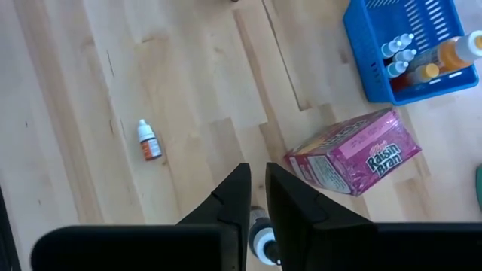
**Question:** Which way, right or left, would I slide the gripper in a photo edit to move it away from the small dropper bottle seen at (147, 141)?
**Answer:** right

**Question:** If the pink Raisin Bran carton seen at (354, 157) had to be moved to sit on the centre marker, should it go left or right?
**Answer:** left

**Question:** Should an alarm that triggers when the small dropper bottle seen at (147, 141) is left of the gripper in the camera view stay silent?
**Answer:** no

